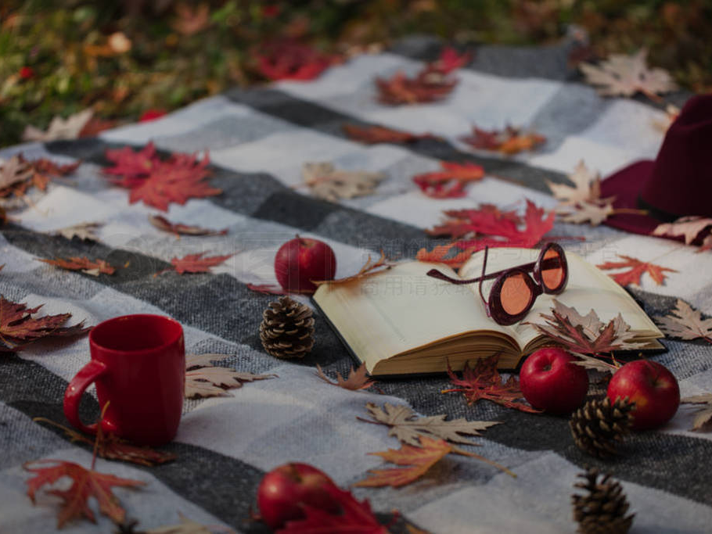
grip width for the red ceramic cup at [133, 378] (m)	0.091
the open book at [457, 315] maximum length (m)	0.277
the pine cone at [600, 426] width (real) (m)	0.044
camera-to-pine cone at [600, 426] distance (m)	0.844
